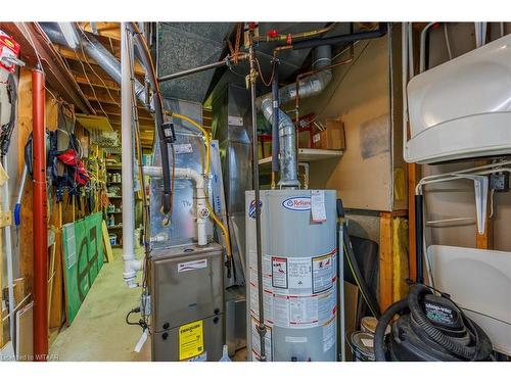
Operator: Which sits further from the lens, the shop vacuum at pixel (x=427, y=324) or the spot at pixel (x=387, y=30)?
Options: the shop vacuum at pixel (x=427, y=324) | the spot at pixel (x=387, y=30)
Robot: the spot at pixel (x=387, y=30)
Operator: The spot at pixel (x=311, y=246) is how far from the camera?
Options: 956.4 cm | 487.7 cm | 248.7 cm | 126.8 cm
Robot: 126.8 cm
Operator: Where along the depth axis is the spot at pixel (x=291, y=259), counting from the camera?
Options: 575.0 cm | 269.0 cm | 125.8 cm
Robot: 125.8 cm
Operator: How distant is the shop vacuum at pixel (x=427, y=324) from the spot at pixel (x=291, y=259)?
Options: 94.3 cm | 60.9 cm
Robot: 60.9 cm
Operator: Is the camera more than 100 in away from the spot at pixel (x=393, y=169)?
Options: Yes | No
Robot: No
